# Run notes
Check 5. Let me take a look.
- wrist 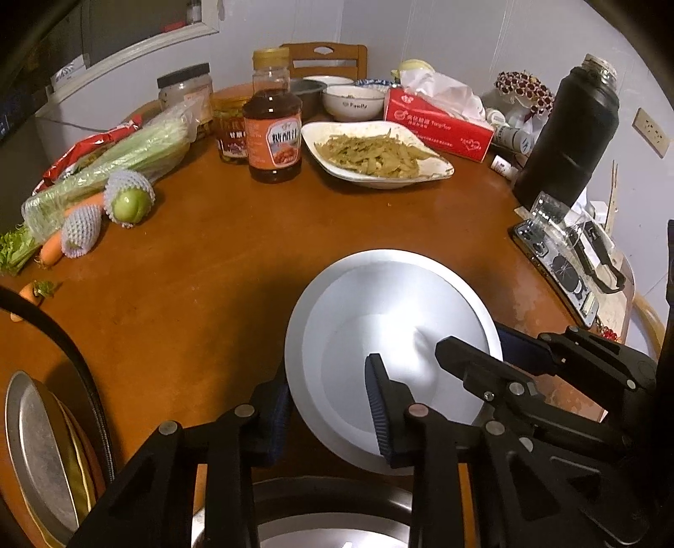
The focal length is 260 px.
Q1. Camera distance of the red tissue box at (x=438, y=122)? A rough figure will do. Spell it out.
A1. Thirty-one centimetres

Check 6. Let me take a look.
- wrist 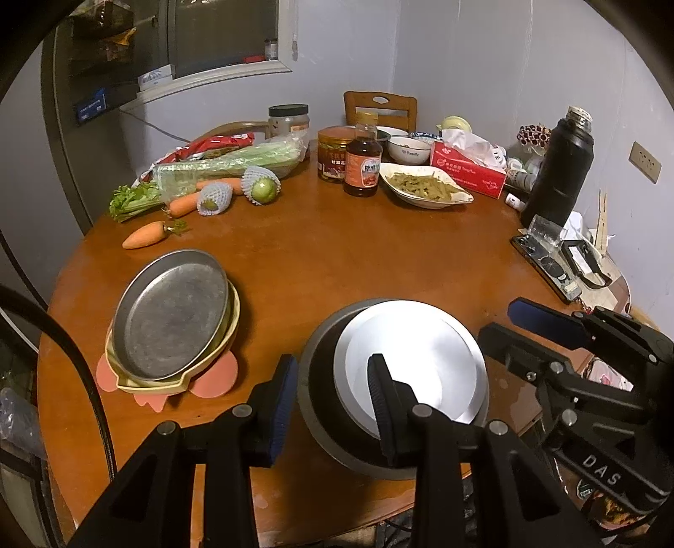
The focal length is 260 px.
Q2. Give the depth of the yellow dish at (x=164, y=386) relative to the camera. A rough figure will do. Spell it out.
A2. Fifteen centimetres

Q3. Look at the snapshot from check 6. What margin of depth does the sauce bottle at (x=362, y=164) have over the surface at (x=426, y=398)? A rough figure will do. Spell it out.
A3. Twenty-one centimetres

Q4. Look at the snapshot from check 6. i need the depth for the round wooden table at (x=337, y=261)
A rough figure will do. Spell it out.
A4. Thirty-two centimetres

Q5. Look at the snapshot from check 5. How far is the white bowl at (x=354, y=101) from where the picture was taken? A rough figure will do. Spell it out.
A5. Thirty-three centimetres

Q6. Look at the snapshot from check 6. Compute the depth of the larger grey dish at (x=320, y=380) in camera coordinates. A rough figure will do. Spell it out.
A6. Seventeen centimetres

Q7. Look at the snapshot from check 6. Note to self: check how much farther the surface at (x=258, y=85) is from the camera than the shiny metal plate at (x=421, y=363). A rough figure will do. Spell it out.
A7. Seventy-seven centimetres

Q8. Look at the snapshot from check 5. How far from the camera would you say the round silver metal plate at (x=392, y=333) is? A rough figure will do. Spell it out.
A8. Fifteen centimetres

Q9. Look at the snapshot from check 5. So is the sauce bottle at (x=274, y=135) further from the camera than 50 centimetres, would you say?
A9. No

